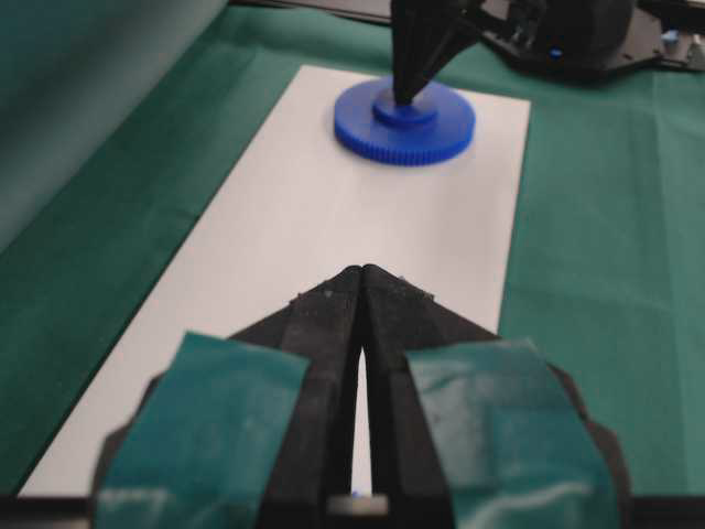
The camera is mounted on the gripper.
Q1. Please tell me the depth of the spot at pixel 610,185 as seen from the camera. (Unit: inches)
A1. Roughly 20.6 inches

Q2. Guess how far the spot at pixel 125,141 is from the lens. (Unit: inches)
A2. Roughly 21.4 inches

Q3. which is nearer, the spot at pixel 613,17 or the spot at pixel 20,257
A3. The spot at pixel 20,257

